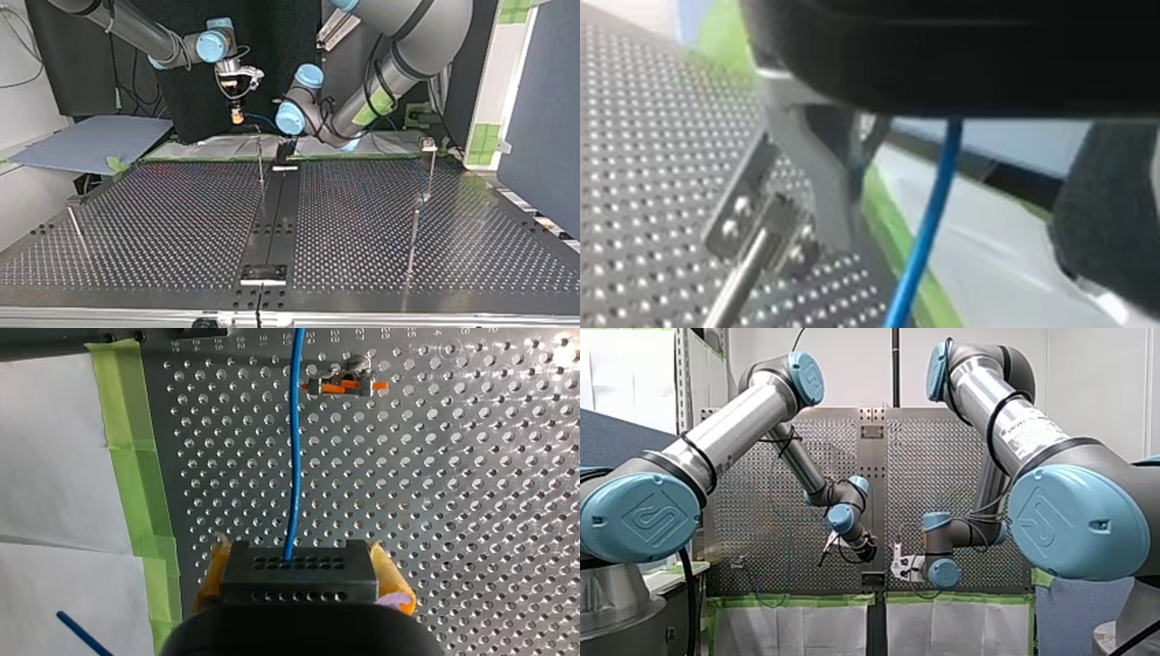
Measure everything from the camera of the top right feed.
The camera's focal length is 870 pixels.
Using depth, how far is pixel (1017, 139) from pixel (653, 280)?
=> 73.2 centimeters
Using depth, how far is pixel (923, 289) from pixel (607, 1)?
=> 55.6 centimeters
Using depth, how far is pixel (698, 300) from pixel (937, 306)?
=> 19.0 centimeters
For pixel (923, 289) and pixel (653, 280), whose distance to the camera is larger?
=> pixel (923, 289)
